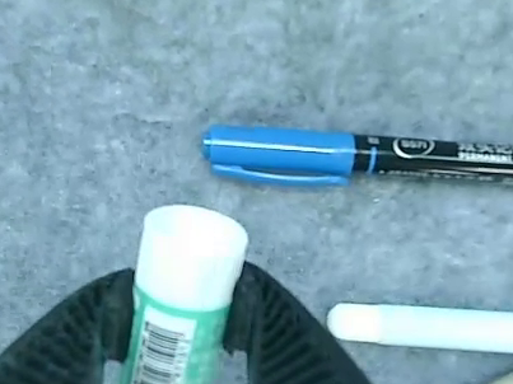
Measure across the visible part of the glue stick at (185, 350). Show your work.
True size ≈ 1.9 cm
Edges: (130, 339), (218, 357)
Size in pixels = √((218 − 130)² + (357 − 339)²) = 90 px
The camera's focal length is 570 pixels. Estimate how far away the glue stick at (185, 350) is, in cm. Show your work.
Depth = focal length × true size / size in pixels = 570 × 1.9 / 90 = 12.0 cm
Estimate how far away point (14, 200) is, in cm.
17.1
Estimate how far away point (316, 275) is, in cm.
17.3
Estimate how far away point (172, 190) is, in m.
0.167
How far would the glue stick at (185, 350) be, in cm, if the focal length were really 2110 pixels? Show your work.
Depth = focal length × true size / size in pixels = 2110 × 1.9 / 90 = 44.5 cm
